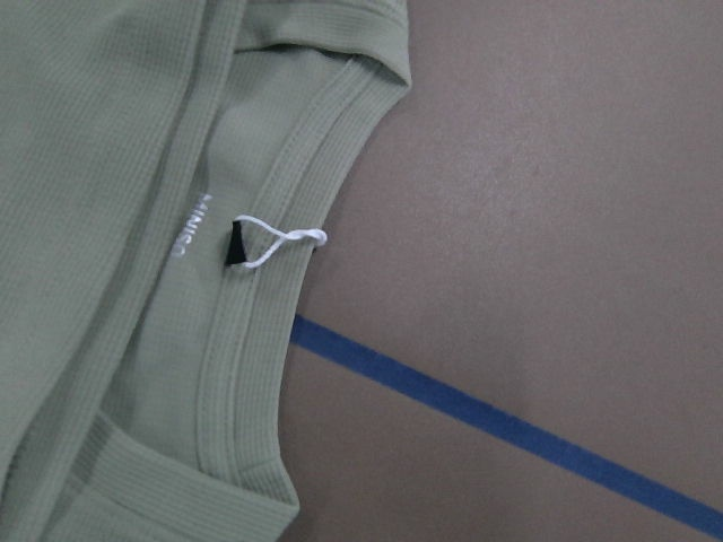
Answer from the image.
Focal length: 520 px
### Relative to the camera, is pixel (93, 438) farther off than pixel (602, 411)? (yes/no)
No.

### Relative to the camera, is pixel (99, 512) farther off than pixel (649, 221)? (yes/no)
No.

### Relative to the camera, is pixel (220, 339) farther off than pixel (462, 195)? (yes/no)
No.

### Camera-to-pixel (588, 285) range? I need it in centimetres.
The camera is 21.0 centimetres from pixel (588, 285).

